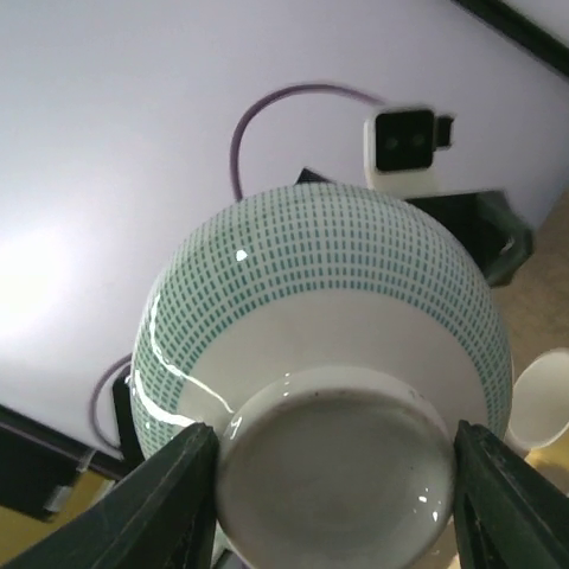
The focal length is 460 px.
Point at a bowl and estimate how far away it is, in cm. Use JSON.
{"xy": [320, 325], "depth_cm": 9.5}
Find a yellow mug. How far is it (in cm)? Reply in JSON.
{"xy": [554, 402], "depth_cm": 38.0}
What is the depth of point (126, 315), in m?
0.827
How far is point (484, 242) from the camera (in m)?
0.292
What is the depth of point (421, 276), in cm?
10.2
